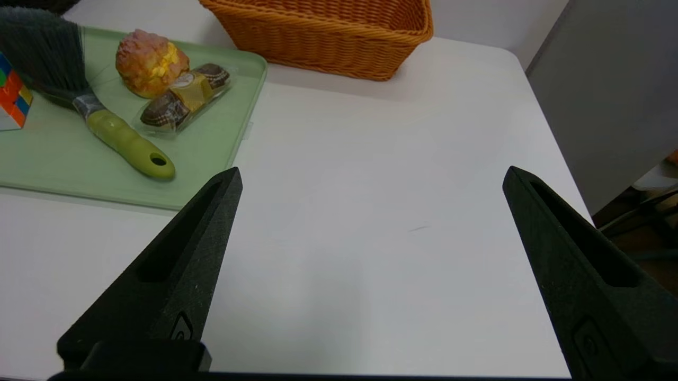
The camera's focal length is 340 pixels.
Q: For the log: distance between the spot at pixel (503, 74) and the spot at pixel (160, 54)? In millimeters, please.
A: approximately 495 millimeters
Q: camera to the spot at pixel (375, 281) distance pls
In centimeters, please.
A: approximately 30.1 centimeters
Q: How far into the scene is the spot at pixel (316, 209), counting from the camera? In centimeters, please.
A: approximately 34.1 centimeters
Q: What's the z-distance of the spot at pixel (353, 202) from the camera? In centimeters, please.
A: approximately 35.1 centimeters
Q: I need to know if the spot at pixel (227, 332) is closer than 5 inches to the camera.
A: no
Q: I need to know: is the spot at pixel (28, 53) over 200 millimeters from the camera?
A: yes
